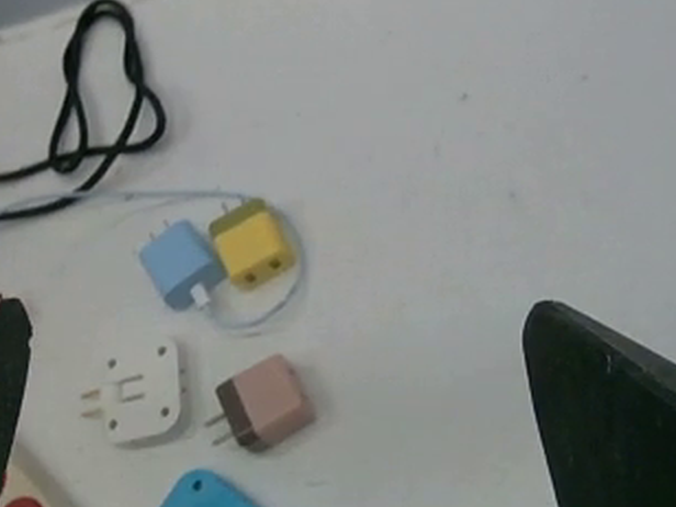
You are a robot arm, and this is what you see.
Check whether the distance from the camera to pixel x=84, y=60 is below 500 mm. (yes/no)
no
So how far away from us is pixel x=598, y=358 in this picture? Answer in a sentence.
I'd say 120 mm.
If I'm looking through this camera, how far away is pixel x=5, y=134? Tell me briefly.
About 684 mm from the camera.
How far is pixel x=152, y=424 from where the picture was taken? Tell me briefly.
518 mm.
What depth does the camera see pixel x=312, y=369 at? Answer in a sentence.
It's about 520 mm away.
